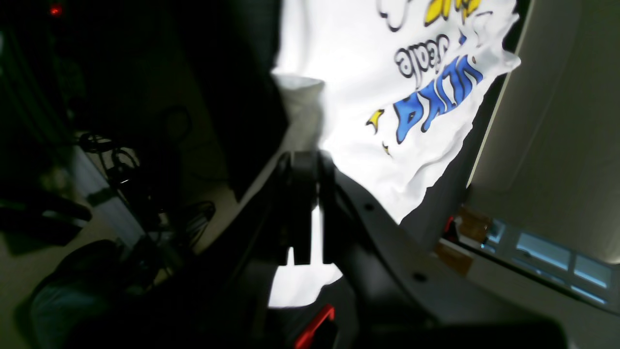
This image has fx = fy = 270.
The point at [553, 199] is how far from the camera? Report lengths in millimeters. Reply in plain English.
The point at [553, 199] sits 774 mm from the camera.
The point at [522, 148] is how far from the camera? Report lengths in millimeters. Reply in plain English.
The point at [522, 148] sits 786 mm from the camera.
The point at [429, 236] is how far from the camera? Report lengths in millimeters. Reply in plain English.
The point at [429, 236] sits 692 mm from the camera.
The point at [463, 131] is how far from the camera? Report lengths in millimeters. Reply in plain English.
The point at [463, 131] sits 460 mm from the camera.
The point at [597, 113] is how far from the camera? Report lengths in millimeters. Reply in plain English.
The point at [597, 113] sits 654 mm from the camera.
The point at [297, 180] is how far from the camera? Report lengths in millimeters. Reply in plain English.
The point at [297, 180] sits 98 mm from the camera.
